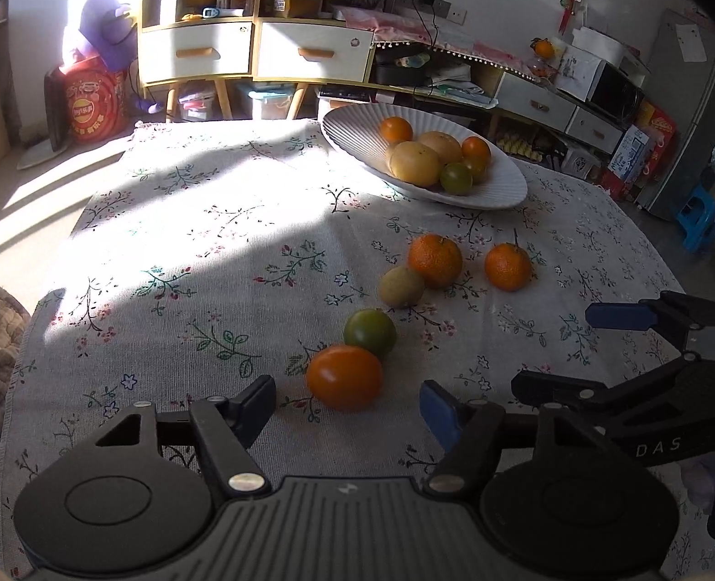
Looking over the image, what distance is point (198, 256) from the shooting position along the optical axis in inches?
7.88

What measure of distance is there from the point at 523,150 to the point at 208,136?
1.53m

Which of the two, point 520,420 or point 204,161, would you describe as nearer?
point 520,420

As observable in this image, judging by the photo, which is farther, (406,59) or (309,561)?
(406,59)

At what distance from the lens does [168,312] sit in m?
0.17

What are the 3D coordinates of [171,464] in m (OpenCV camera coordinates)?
(-0.040, 0.037, 0.058)

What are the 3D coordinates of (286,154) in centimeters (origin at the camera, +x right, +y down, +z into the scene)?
(-6.7, -13.0, 30.2)

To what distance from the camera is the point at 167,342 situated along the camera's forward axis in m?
0.15

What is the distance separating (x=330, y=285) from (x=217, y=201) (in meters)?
0.12

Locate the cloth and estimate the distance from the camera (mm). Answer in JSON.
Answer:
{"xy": [198, 248], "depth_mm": 205}

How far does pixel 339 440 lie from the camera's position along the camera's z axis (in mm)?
146

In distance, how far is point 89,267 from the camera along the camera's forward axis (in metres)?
0.17

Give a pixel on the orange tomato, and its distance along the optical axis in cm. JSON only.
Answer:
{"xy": [344, 376], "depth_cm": 14.5}

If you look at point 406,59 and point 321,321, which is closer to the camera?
point 321,321

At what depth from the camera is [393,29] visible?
2.865ft

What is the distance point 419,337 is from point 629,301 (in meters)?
0.27

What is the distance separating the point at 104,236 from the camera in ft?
0.64

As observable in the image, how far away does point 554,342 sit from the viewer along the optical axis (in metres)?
0.22

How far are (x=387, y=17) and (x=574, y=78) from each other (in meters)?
0.97

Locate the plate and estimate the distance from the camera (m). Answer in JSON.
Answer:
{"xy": [353, 130], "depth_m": 0.320}
